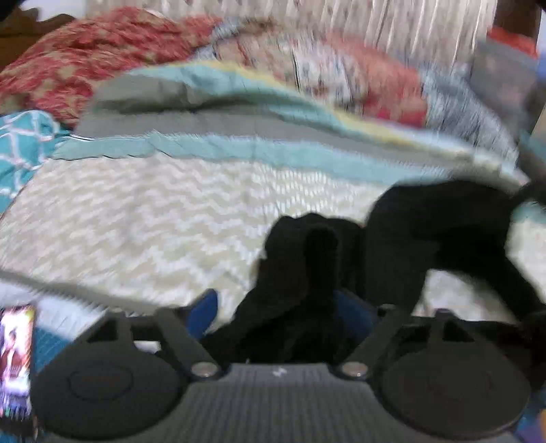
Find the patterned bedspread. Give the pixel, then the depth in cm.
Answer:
[153, 211], 26.9 cm

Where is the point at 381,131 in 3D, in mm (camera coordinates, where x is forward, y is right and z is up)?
(497, 223, 228)

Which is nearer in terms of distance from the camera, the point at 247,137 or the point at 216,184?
the point at 216,184

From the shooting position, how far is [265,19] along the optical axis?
58.5cm

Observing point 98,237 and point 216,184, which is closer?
point 98,237

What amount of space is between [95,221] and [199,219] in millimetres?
136

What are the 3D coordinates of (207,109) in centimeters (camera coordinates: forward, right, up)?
(48.3, -15.5, 26.7)

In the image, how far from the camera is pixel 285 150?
40.4 centimetres

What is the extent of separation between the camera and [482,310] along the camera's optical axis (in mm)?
237

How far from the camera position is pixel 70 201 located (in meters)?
0.266

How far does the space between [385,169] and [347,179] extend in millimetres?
104

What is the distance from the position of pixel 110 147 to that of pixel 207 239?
0.307 m

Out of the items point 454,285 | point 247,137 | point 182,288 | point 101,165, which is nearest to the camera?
point 182,288

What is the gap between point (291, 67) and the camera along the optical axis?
1.540ft

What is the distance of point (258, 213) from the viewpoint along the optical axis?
0.963 ft

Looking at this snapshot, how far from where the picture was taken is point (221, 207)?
0.291m

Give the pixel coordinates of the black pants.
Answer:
(426, 232)

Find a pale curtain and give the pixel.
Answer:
(409, 24)

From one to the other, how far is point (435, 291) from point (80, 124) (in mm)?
699

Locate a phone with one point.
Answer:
(15, 357)

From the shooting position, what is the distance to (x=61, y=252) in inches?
8.29
